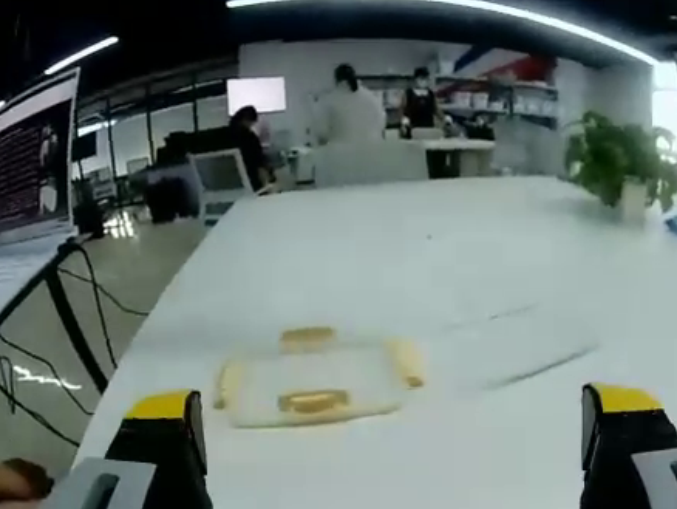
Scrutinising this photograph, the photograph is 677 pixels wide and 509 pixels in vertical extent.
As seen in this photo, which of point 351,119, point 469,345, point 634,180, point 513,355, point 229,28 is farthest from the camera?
point 229,28

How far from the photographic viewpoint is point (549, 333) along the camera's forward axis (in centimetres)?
32.4

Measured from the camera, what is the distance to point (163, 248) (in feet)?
10.149

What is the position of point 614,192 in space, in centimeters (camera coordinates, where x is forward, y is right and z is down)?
(60.4, 69.3, -15.3)

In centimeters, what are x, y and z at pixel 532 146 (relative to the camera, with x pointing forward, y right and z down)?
(192.9, 134.8, -76.7)

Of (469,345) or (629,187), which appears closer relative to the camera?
(469,345)

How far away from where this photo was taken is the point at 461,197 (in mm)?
968

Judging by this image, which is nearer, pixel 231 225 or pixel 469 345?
pixel 469 345

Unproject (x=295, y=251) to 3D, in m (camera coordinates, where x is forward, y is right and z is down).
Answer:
(0.655, -0.085, -0.006)

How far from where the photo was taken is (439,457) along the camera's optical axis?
0.216 m

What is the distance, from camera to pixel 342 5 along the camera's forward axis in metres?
3.529

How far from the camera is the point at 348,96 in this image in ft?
7.326

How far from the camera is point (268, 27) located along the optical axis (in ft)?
12.871

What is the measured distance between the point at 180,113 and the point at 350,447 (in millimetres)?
5639

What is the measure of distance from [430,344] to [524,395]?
125 mm

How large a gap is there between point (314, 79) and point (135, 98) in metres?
3.084

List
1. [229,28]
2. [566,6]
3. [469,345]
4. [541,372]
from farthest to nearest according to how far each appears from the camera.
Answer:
[229,28] → [566,6] → [469,345] → [541,372]

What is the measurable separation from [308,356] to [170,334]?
21.2 cm

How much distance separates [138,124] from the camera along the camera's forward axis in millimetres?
4346

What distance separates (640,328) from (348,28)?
17.168ft

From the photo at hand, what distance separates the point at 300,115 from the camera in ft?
15.101

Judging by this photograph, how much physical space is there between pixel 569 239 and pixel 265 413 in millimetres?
653

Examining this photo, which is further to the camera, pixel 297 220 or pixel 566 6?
pixel 566 6
